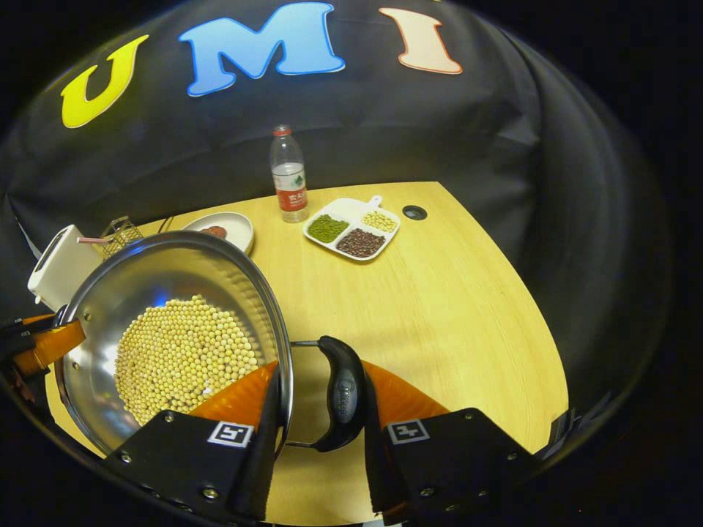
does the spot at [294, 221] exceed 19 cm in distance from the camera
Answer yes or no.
Yes
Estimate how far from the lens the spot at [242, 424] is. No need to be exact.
6 cm
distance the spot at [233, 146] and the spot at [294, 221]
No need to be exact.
25 cm
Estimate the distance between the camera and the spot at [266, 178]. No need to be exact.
51 cm
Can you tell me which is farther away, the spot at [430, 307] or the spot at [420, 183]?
The spot at [420, 183]
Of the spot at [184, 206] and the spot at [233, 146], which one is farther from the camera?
The spot at [184, 206]
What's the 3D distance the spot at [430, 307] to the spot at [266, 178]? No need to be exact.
48 cm
